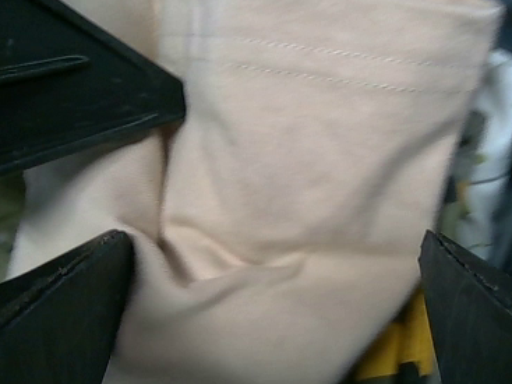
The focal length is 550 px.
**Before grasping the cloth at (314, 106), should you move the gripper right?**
yes

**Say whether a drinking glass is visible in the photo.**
No, there is no drinking glass visible.

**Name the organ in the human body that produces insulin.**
The pancreas

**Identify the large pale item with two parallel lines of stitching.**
A piece of peach-beige fabric

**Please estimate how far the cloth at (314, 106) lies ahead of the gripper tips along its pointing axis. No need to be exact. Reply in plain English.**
I'd say 30 millimeters.

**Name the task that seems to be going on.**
Picking up or sorting fabric items

